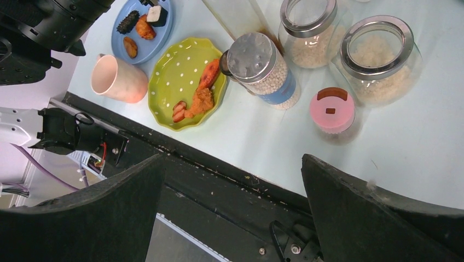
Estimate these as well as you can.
Q: in camera coordinates (x right, y down, z forward), what is the position of the cup? use mm.
A: [-234, -107, 474]
